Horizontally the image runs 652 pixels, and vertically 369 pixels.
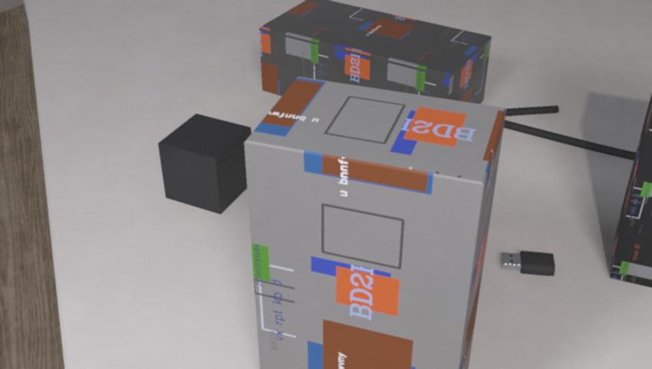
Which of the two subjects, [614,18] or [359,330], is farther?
[614,18]

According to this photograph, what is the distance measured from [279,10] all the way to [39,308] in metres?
0.835

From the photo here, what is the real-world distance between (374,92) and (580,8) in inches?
24.10

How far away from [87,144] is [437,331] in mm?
397

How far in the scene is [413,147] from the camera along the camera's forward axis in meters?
0.319

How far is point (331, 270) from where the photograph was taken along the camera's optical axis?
347 millimetres

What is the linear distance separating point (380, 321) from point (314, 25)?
1.282 ft

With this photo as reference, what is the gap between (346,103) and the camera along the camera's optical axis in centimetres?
35.0

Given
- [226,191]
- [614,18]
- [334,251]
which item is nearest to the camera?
[334,251]

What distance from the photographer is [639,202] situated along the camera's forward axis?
46.6 cm

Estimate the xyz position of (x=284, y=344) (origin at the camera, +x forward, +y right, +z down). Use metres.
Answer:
(0.384, -0.021, 0.079)

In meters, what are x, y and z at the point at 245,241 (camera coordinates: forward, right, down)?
(0.535, -0.055, 0.039)

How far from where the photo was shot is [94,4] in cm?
89.7

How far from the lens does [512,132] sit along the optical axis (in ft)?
2.154

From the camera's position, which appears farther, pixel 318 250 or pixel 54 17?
pixel 54 17

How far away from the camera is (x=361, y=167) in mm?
311

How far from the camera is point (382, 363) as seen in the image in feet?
1.208
